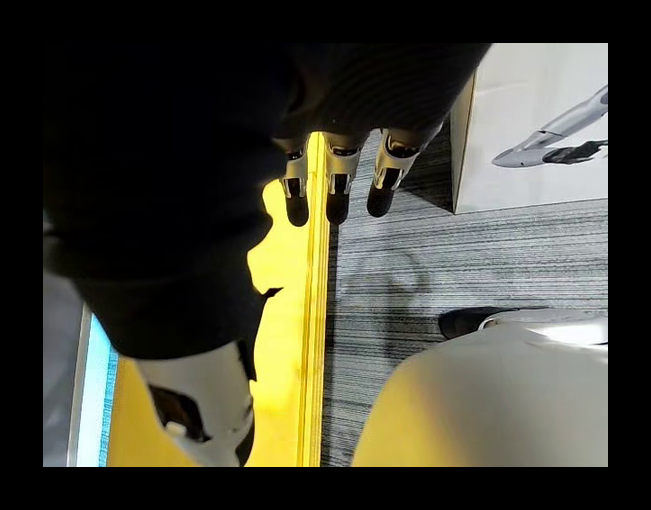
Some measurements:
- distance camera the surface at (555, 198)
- Roughly 467mm.
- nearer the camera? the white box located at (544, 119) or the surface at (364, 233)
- The white box located at (544, 119).
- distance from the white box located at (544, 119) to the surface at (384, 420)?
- Roughly 341mm.
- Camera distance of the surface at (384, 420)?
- Roughly 107mm.
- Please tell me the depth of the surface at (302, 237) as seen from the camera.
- Roughly 448mm.
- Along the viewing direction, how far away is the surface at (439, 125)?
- Roughly 77mm.
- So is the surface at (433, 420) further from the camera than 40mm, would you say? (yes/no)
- Yes.
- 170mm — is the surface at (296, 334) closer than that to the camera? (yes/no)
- No.
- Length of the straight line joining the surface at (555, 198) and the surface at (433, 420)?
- Roughly 532mm.
